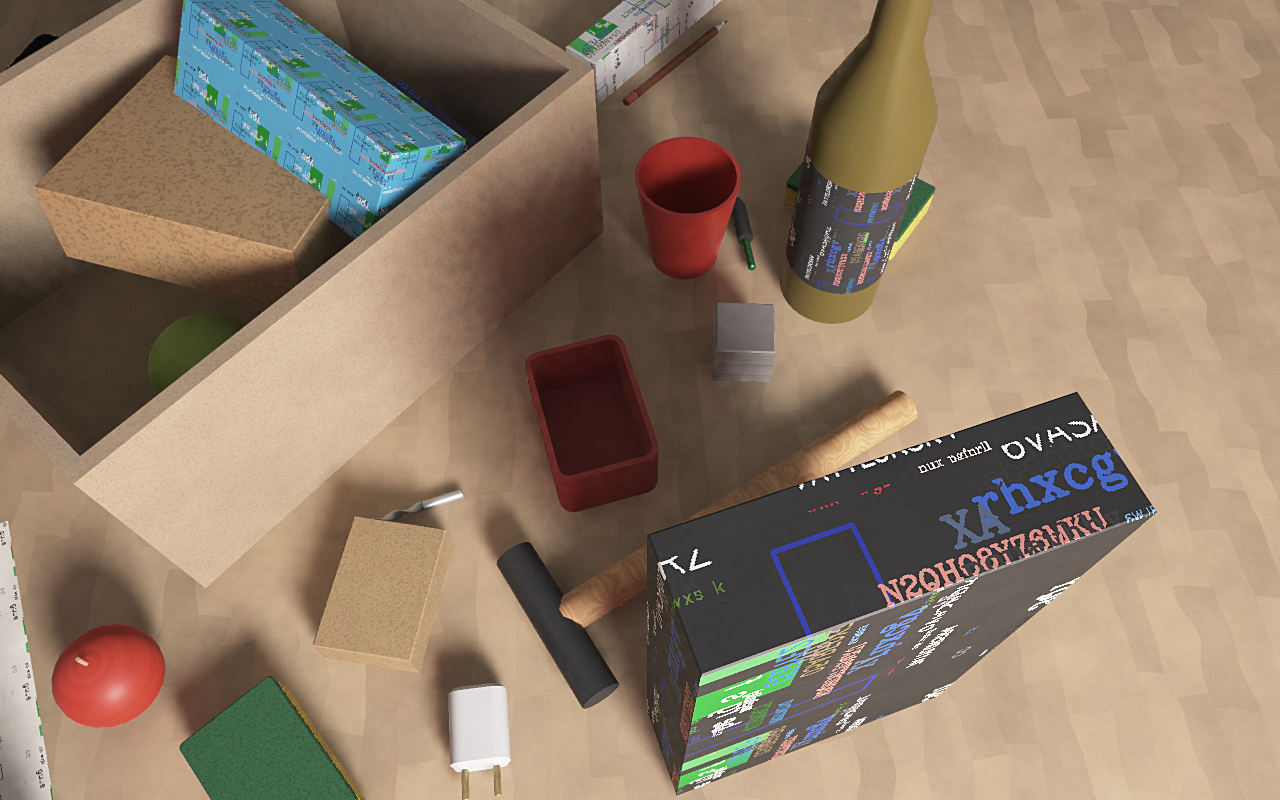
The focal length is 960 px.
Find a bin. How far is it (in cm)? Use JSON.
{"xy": [593, 422], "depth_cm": 70.1}
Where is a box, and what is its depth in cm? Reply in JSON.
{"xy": [385, 594], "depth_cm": 61.1}
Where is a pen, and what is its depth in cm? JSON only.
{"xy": [672, 64], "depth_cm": 87.6}
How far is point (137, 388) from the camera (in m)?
0.72
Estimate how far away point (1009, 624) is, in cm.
45.1
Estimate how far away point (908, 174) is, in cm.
61.0
